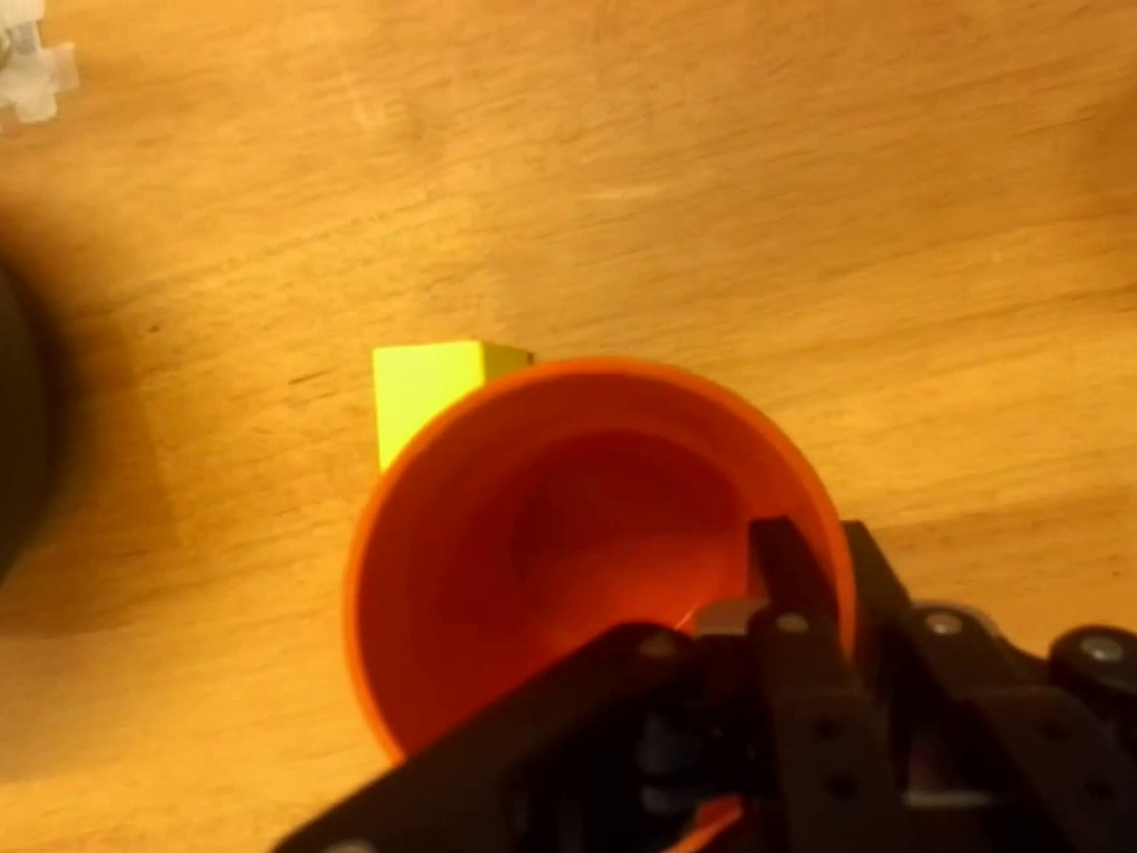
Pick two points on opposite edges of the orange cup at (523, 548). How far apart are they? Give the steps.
True size ≈ 8.0 cm
Endpoints: (346, 593), (814, 475)
Size in pixels = sqrt((814 - 346)^2 + (593 - 475)^2) = 483 px
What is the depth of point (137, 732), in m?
0.28
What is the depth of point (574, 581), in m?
0.22
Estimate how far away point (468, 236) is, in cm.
25.8
